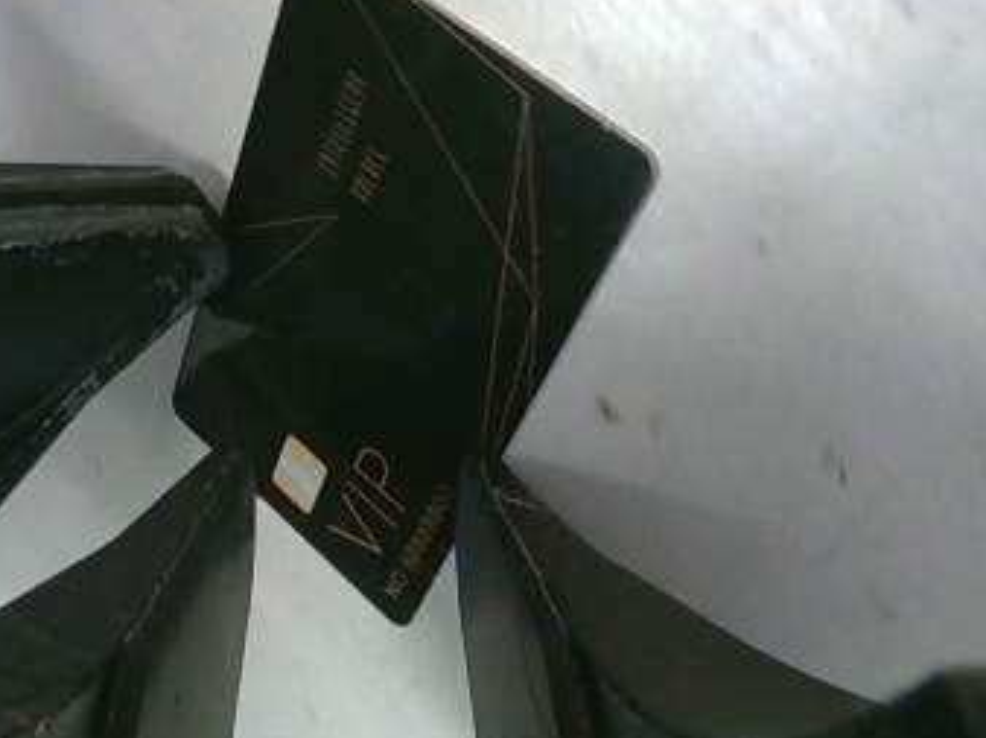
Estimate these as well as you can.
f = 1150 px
Straight-line range from the fingertips to the black credit card: 36 mm.
